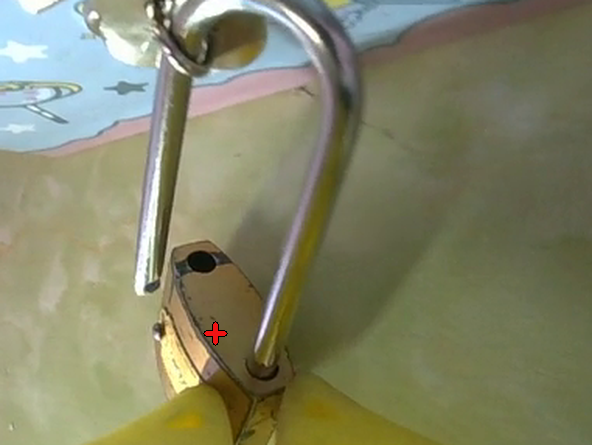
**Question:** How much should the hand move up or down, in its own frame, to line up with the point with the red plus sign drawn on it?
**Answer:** Up by 10 mm

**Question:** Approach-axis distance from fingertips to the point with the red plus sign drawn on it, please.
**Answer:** Approx. 8 mm

